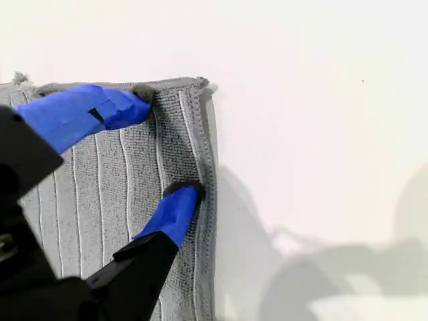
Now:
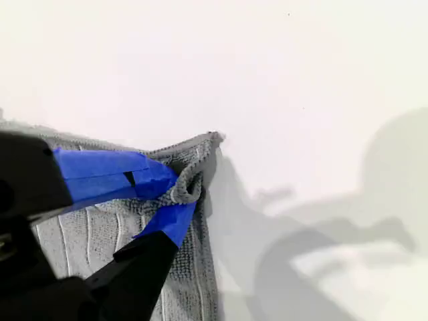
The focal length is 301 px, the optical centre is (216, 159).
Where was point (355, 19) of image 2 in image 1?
out of view
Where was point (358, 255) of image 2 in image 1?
out of view
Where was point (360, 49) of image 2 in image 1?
out of view
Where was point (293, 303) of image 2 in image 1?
out of view
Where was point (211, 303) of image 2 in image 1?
out of view
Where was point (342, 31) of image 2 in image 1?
out of view
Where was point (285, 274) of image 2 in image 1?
out of view
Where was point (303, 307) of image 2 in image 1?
out of view
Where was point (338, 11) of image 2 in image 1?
out of view
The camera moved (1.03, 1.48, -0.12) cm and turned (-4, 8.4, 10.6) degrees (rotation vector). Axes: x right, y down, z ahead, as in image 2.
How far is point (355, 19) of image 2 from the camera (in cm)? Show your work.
Match in image 1: out of view, so can't triangulate
Estimated depth ≈ 10.4 cm
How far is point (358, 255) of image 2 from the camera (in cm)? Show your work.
Match in image 1: out of view, so can't triangulate
Estimated depth ≈ 12.7 cm
